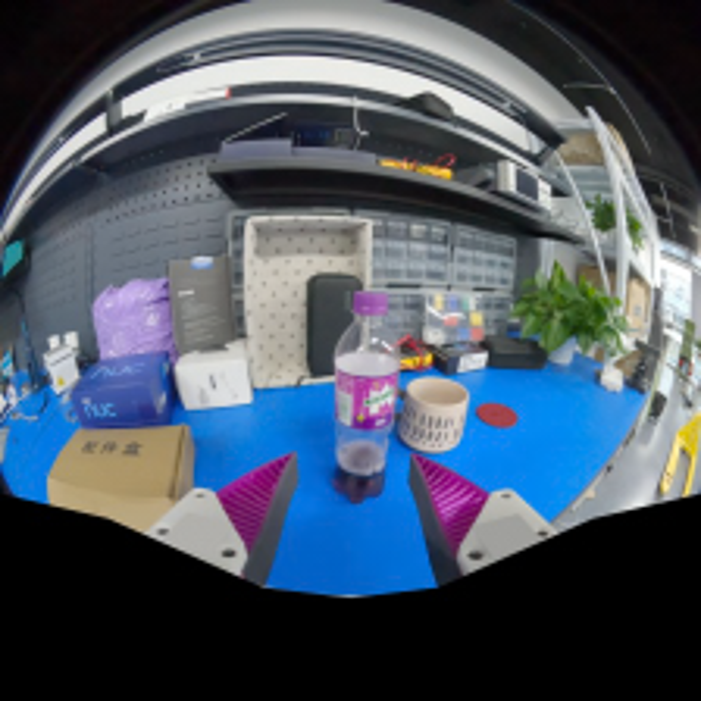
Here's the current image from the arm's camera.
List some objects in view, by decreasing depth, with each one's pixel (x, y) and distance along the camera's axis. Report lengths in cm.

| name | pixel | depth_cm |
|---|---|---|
| black case | [502, 352] | 65.6 |
| white pegboard tray | [283, 255] | 55.2 |
| black case | [330, 295] | 53.4 |
| gray box | [201, 289] | 48.9 |
| red round coaster | [496, 414] | 46.9 |
| white box | [201, 377] | 45.7 |
| purple plastic bag | [136, 317] | 44.4 |
| beige cup | [433, 420] | 35.2 |
| plastic bottle | [367, 361] | 23.5 |

